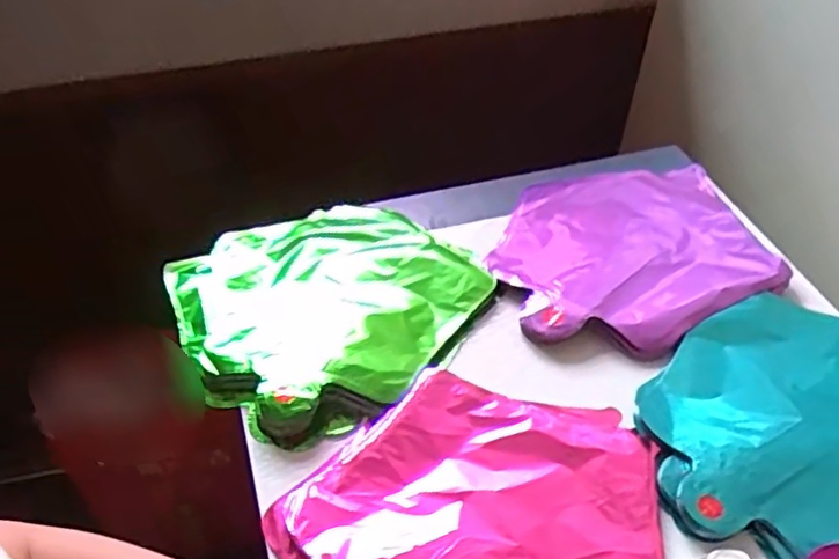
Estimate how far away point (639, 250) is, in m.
0.602
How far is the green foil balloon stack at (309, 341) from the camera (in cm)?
58.1
